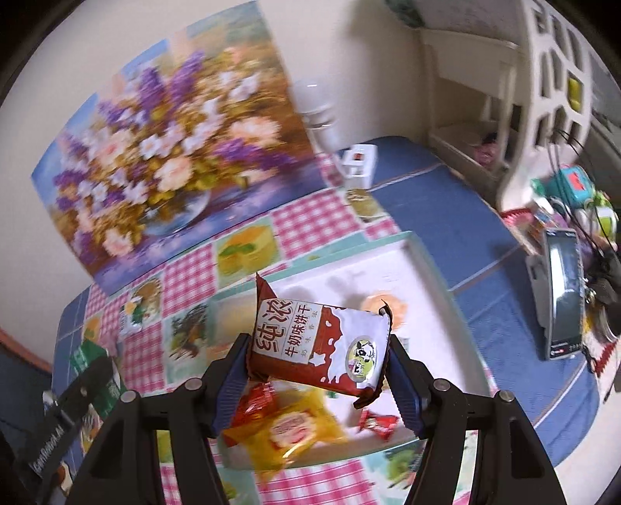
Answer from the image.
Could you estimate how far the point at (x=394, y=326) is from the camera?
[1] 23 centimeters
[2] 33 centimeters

1

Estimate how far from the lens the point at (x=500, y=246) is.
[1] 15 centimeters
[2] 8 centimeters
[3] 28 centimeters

3

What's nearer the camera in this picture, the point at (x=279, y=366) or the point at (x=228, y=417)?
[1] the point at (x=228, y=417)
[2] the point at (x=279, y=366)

1

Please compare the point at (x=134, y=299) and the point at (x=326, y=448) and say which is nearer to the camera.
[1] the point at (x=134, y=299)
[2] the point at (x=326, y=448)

2

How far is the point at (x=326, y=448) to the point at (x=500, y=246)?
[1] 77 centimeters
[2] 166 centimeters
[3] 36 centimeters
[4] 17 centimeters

3

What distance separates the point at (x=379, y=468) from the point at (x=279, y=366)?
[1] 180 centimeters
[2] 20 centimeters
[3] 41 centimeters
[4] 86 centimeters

2

